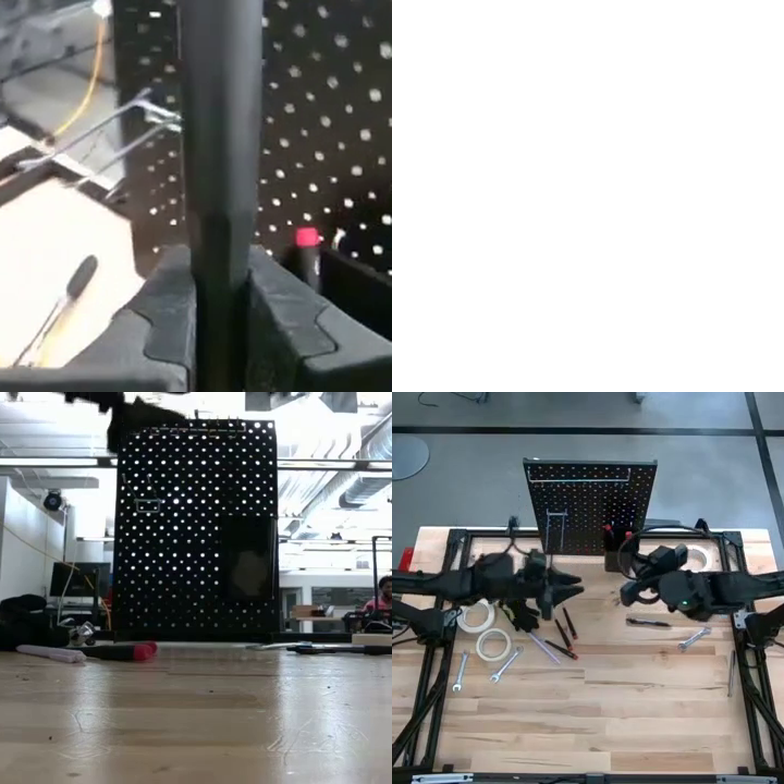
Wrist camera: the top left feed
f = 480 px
[request] Determine whether the screwdriver @ <219, 111> or the small black bin @ <361, 293> is closer to the camera.
[reply] The screwdriver
[request] I need to know if point <354, 202> is closer than 20 cm to the camera. (Y/N)
[reply] N
[request] Please report the distance between the lens and point <39, 111>.
[reply] 269.7 cm
[request] So how far is the small black bin @ <361, 293> from the screwdriver @ <219, 111>?
[reply] 28.1 cm
